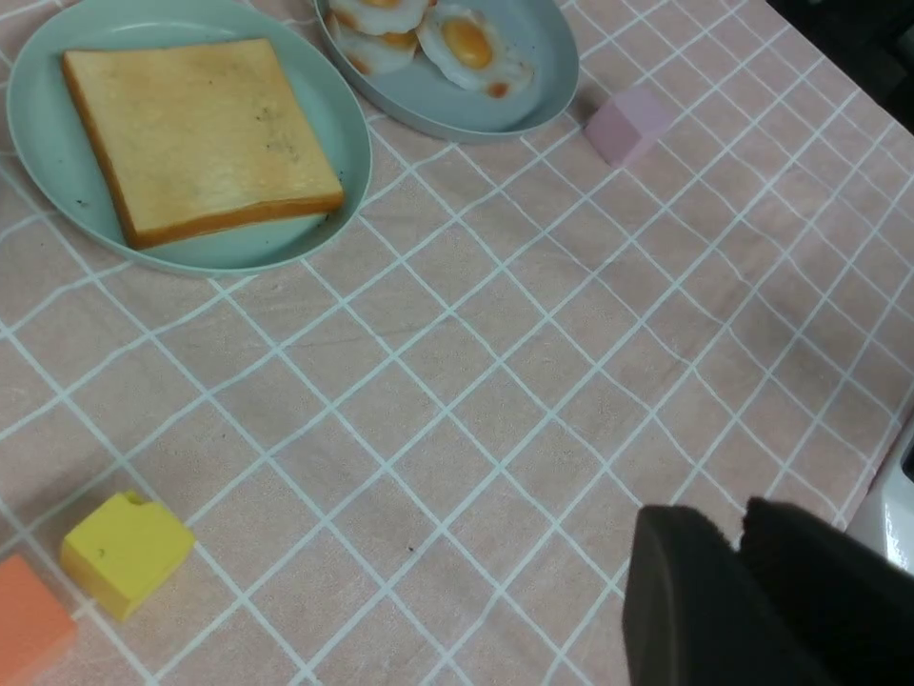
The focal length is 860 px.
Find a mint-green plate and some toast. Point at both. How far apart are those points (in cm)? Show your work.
Mint-green plate: at (242, 244), depth: about 44.2 cm
Toast: at (212, 158), depth: about 44.2 cm
Difference across the image: about 4.6 cm
Depth difference = 44.2 - 44.2 = 0.0 cm
Distance = sqrt(difference across the image^2 + depth difference^2) = sqrt(4.6^2 + 0.0^2) = 4.6 cm
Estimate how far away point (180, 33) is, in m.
0.49
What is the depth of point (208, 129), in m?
0.45
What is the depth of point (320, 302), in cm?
44.4
